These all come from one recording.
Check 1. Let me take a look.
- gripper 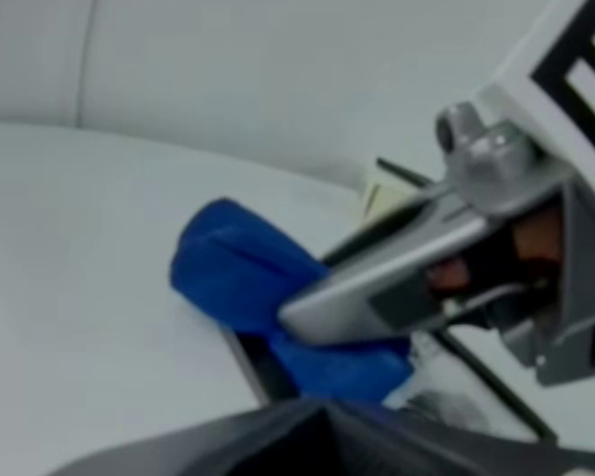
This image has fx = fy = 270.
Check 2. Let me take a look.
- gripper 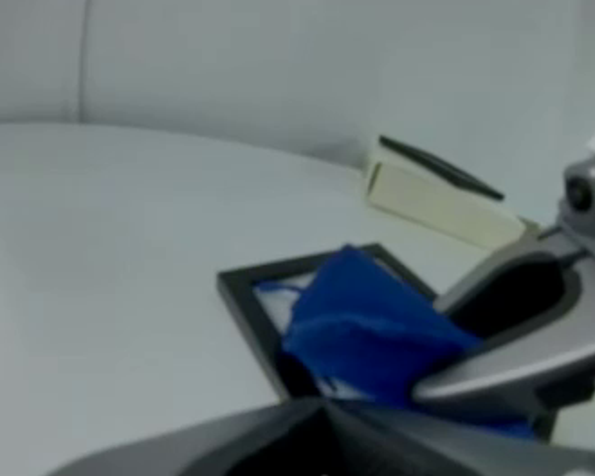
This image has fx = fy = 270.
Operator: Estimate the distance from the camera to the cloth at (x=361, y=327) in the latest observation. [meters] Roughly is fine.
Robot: 0.10 meters
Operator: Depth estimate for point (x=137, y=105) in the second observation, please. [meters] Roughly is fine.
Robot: 0.47 meters
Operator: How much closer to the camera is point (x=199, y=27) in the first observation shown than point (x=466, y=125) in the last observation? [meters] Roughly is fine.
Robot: 0.20 meters
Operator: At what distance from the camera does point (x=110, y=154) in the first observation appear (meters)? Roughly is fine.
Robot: 0.34 meters
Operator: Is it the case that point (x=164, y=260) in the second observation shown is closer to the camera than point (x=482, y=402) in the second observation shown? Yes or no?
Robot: no
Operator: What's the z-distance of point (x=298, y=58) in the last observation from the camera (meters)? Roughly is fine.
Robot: 0.49 meters
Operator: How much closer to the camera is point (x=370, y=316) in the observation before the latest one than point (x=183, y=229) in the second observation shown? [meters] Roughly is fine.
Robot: 0.12 meters
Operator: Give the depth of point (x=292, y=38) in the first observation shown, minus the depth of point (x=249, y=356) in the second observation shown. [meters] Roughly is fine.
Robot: 0.33 meters
